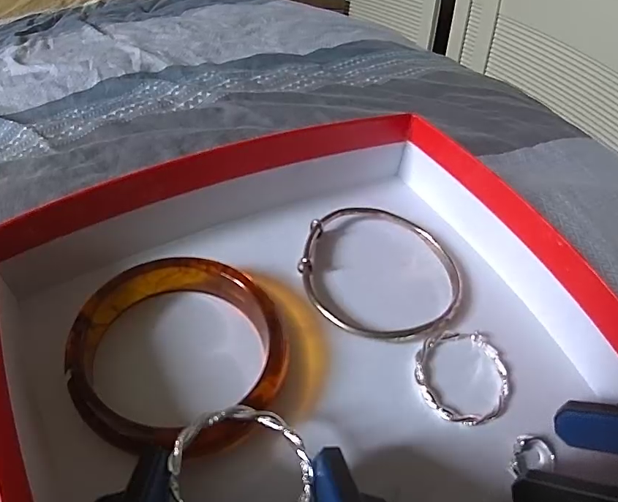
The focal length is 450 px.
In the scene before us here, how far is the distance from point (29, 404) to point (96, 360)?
0.03 meters

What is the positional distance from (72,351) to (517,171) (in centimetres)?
28.3

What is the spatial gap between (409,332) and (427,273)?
3.9 cm

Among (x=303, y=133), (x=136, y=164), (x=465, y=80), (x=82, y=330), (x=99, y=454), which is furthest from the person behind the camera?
(x=465, y=80)

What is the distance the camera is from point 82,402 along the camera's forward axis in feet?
0.38

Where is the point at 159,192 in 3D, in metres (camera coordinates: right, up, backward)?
(-0.057, 0.024, -0.169)

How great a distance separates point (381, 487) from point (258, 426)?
43 millimetres

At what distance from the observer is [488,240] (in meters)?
0.20

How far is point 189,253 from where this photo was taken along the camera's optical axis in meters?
0.18

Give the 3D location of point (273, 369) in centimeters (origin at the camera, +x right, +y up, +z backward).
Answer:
(-1.1, -3.7, -13.6)

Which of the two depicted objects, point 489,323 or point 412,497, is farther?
point 489,323

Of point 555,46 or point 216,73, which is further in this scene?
point 555,46

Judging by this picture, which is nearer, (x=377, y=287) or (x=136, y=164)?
(x=377, y=287)

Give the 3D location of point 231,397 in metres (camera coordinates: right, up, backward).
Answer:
(-0.024, -0.046, -0.135)

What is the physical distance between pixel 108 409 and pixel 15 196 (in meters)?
0.16

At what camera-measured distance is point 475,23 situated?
1.13 meters

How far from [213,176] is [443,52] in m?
1.33

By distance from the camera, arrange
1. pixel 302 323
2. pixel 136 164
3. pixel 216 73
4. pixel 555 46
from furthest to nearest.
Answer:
pixel 555 46 > pixel 216 73 > pixel 136 164 > pixel 302 323

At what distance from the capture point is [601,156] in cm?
36.4

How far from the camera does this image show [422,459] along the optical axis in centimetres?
12.9

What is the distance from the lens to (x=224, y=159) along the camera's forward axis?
0.18 m

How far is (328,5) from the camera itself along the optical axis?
1463mm

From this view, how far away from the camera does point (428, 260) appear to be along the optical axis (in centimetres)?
19.9
